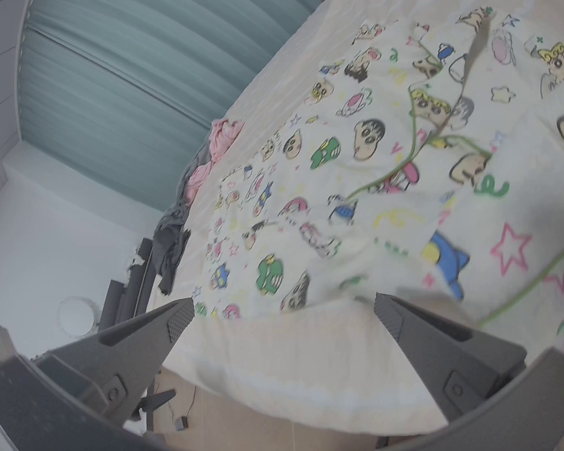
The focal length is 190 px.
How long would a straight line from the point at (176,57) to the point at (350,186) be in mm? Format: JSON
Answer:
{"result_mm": 1703}
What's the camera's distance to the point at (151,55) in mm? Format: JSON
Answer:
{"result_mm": 940}
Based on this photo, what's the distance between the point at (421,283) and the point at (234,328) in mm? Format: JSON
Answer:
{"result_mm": 227}
